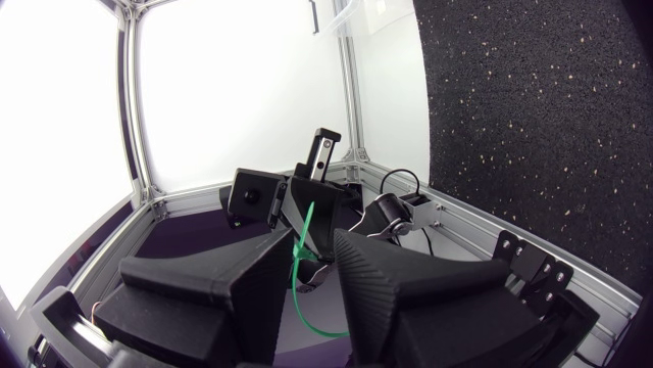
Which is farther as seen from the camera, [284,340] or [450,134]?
[284,340]

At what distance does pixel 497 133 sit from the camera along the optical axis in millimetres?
289

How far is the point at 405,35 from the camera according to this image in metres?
0.454

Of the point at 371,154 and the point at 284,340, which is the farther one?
the point at 284,340

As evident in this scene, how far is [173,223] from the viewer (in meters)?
2.631

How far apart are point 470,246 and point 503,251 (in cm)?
8.8

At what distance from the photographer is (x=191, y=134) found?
0.668 metres

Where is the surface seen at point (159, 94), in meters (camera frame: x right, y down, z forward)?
(-0.516, -0.255, 0.603)

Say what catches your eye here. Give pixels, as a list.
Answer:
- tie (297,276)

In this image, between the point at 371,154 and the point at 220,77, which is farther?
the point at 371,154

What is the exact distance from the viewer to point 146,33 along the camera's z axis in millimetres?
525

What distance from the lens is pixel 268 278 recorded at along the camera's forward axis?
2.76 inches

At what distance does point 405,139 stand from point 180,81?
70.5cm

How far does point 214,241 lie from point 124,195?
2.021 m

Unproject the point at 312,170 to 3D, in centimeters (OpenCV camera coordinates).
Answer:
(-0.4, -0.2, 21.4)

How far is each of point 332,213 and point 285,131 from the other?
0.596m

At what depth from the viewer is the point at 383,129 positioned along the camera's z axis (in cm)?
66.4

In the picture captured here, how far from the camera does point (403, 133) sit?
572mm
